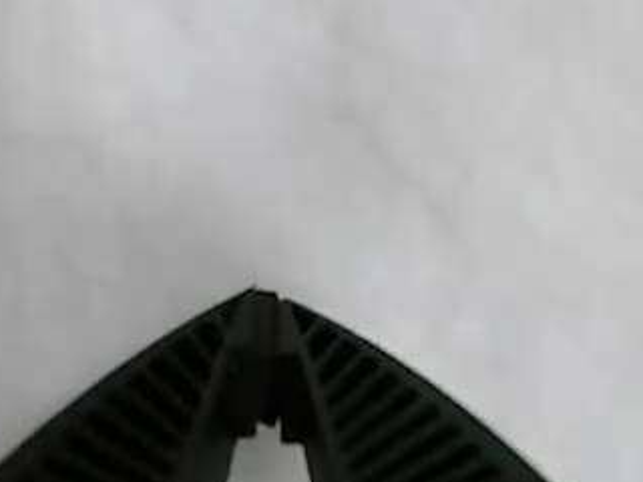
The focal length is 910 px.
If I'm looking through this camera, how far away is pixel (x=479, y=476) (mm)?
It's about 100 millimeters away.

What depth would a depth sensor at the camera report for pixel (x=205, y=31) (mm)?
The camera is 142 millimeters from pixel (x=205, y=31).

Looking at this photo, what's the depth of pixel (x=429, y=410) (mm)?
Roughly 109 millimeters from the viewpoint.

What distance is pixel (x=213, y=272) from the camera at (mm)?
Looks like 148 millimeters.

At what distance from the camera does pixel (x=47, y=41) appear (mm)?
Roughly 143 millimeters.

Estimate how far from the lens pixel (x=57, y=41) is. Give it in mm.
Its depth is about 143 millimeters.

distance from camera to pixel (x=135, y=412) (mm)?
108 millimeters, roughly.

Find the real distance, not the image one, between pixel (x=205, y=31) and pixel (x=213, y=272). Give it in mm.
Roughly 39 millimeters.

